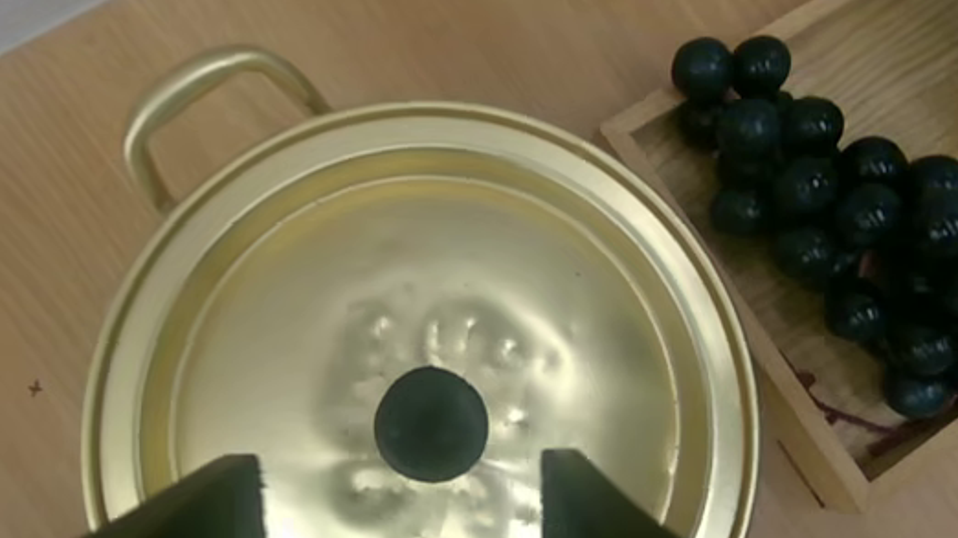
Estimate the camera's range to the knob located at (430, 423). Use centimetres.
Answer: 15.7
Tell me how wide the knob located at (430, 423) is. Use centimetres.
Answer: 2.5
